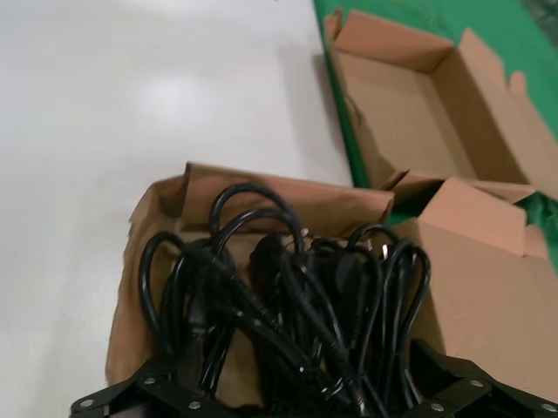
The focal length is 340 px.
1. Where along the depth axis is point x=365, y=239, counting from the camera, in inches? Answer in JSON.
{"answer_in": 11.6}
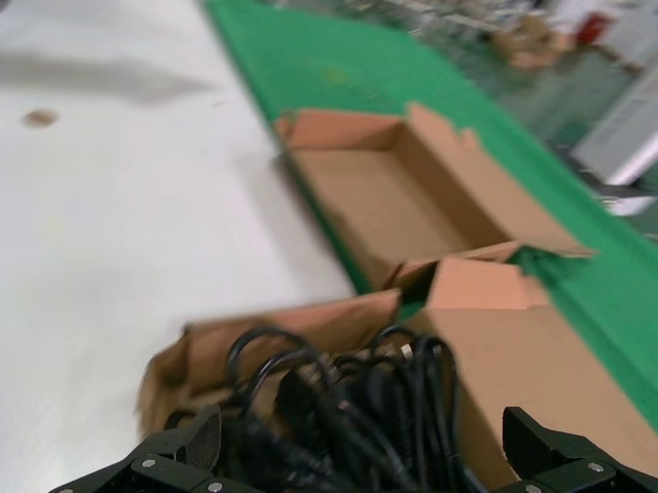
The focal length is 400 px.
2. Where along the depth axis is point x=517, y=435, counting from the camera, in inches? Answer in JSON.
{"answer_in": 5.1}
